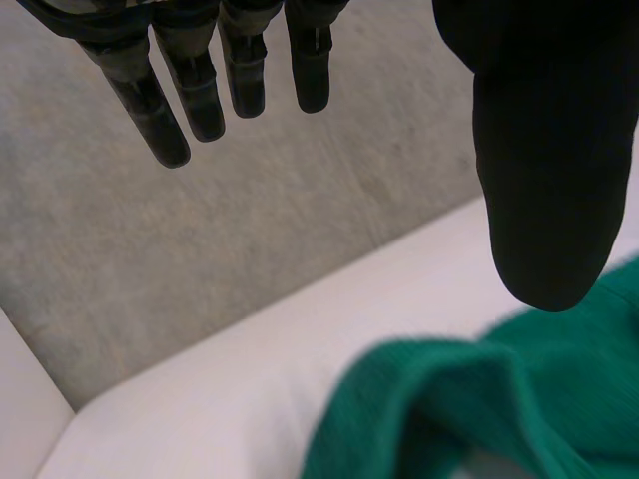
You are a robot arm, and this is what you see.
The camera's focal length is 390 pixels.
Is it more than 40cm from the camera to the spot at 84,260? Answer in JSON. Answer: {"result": true}
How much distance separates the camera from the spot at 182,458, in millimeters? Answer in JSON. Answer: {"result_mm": 374}
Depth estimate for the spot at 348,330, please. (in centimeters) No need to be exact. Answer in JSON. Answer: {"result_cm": 49}
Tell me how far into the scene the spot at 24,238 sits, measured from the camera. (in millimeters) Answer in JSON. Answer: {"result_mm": 566}
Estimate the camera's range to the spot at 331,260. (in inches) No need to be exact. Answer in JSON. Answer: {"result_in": 27}
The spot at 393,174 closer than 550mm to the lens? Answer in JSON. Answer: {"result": false}
